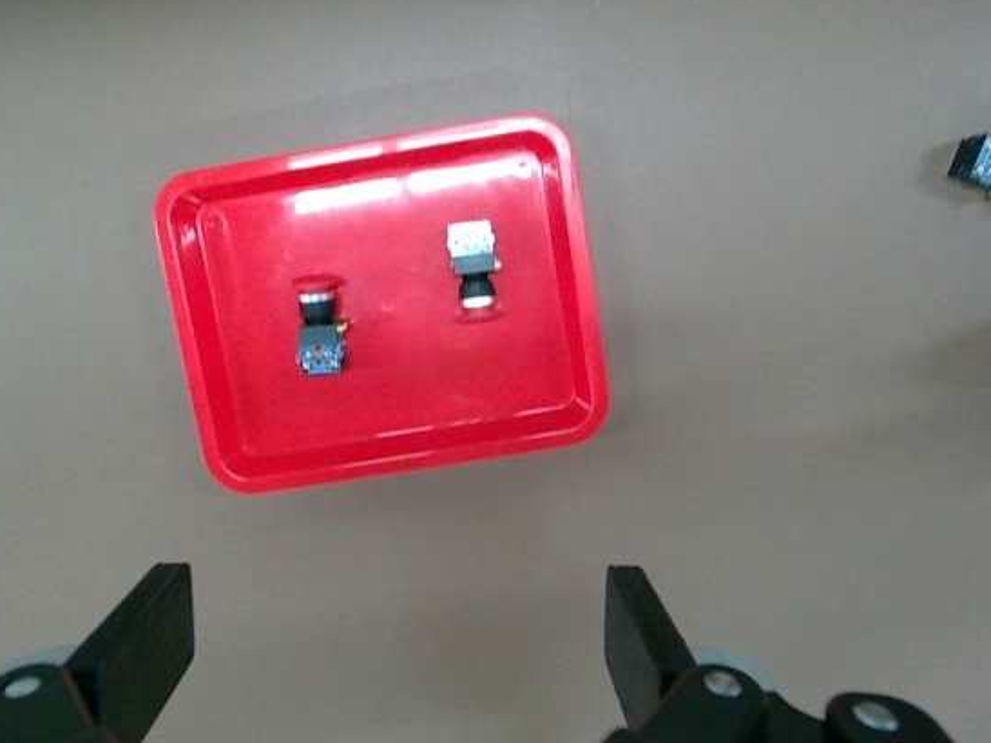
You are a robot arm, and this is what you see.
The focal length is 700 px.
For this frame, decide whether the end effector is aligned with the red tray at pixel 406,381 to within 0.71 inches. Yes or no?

No

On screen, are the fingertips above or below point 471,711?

Above

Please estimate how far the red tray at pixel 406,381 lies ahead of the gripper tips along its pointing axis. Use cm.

42.5

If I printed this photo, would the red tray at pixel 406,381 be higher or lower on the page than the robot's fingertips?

Higher

